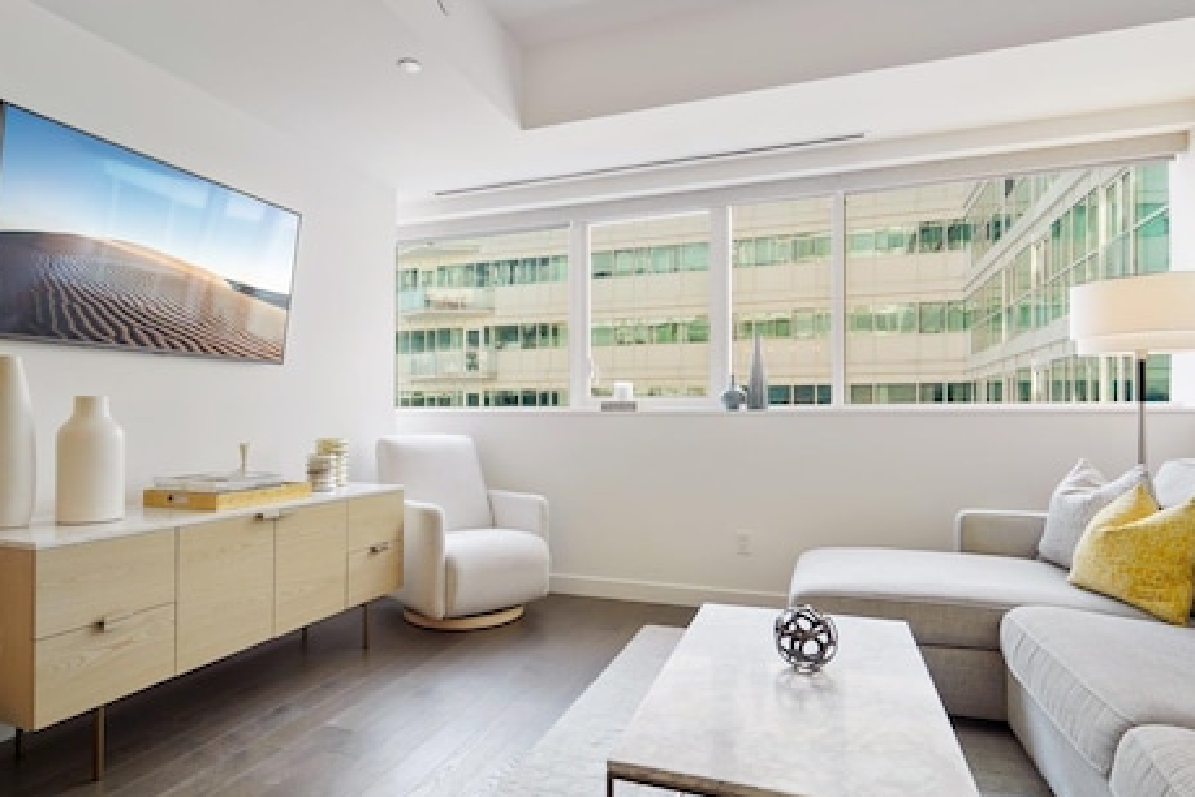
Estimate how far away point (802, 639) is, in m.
1.618
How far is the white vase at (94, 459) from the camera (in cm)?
208.6
